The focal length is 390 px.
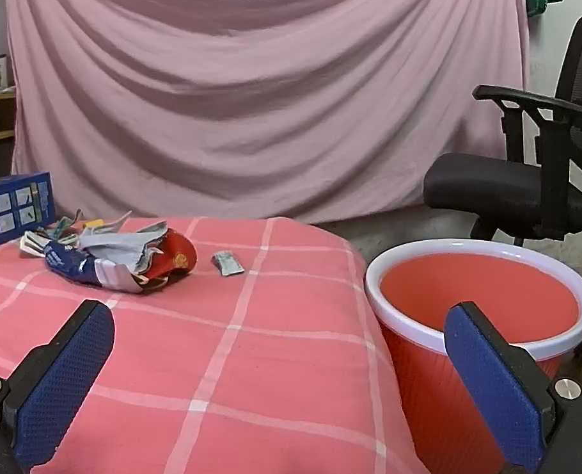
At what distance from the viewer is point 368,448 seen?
18.7 centimetres

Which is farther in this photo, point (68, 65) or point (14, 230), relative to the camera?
point (68, 65)

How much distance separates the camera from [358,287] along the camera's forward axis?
1.234ft

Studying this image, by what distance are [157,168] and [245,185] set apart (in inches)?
11.48

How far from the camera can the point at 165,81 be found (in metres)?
1.101

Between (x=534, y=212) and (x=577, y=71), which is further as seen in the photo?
(x=577, y=71)

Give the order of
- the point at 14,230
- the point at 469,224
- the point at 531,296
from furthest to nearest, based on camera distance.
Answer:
1. the point at 469,224
2. the point at 531,296
3. the point at 14,230

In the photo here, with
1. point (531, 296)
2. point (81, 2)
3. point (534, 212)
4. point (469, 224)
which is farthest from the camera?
point (469, 224)

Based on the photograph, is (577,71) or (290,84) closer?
(577,71)

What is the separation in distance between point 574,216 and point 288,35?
937mm

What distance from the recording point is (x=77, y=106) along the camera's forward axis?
1115 mm

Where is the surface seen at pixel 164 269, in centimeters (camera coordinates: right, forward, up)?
(-10.4, 31.5, -2.9)

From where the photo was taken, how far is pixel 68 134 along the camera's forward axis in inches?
43.95

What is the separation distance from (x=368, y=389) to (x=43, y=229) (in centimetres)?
44.5

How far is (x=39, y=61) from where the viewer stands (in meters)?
1.036

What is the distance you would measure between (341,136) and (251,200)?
1.149 feet

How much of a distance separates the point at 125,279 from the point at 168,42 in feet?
3.426

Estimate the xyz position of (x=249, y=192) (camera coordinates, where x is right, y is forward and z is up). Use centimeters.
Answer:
(-13.2, 122.6, 13.9)

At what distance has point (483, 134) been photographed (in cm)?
115.4

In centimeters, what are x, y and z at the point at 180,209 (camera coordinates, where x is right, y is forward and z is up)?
(-35.6, 123.3, 8.6)

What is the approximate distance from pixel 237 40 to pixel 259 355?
3.604 feet

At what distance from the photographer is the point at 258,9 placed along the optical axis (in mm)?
1059

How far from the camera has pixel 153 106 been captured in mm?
1139
